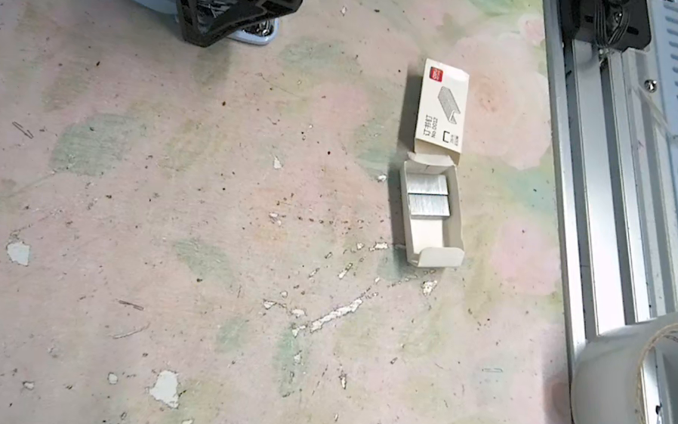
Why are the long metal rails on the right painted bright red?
They're silver, not red.
Q: distance between the staples located at (x=430, y=213) and the spot at pixel (x=156, y=384)?
Approx. 17.3 centimetres.
Quick one: the spot at pixel (x=627, y=410) nearer the lens than the staples located at (x=430, y=213)?
Yes.
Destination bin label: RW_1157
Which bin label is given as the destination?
The destination bin label is RW_1157.
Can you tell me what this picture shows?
An open little box of staples lies on a worn, pink and green patterned surface, with metal rails and a roll of tape along the right side.
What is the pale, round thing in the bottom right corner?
A roll of tape
